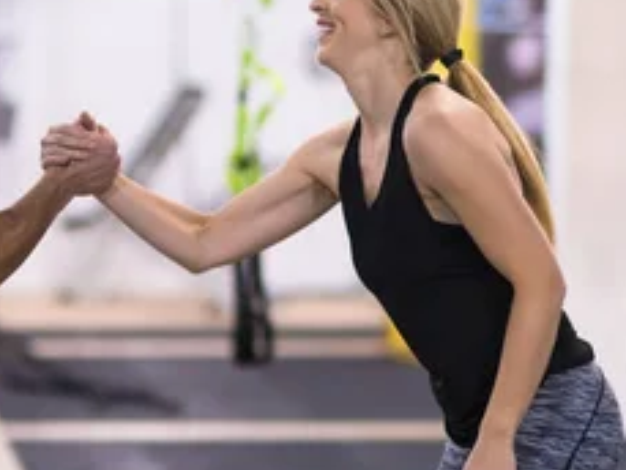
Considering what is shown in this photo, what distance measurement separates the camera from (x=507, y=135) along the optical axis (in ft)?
9.85

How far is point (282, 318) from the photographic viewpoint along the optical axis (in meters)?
13.7

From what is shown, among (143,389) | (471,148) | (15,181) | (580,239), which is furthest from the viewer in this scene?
(15,181)

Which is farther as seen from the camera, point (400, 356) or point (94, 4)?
point (94, 4)

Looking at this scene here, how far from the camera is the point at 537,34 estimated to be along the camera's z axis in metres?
14.5

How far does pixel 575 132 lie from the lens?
862 cm

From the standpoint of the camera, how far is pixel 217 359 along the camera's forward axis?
11.6 m

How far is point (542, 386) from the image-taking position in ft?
9.96

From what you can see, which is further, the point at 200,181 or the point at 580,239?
the point at 200,181

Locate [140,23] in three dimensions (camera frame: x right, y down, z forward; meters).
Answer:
(-1.08, -1.33, 14.14)

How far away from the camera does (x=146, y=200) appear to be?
341 centimetres

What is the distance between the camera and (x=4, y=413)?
30.7 ft

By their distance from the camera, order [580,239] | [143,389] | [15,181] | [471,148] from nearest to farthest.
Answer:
[471,148]
[580,239]
[143,389]
[15,181]

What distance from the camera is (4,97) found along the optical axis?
13.9 meters

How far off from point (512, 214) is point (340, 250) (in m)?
11.5

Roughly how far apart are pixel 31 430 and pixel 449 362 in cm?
609

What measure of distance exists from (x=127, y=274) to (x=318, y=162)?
1102 centimetres

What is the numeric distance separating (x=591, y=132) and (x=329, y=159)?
551cm

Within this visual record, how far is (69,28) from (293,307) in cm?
224

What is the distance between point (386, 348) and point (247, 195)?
8737mm

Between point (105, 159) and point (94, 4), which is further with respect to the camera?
point (94, 4)

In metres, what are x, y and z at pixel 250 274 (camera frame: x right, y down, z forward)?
(-0.16, 0.10, 5.82)

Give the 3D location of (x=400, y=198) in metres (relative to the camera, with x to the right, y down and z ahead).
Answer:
(0.12, -0.05, 2.97)
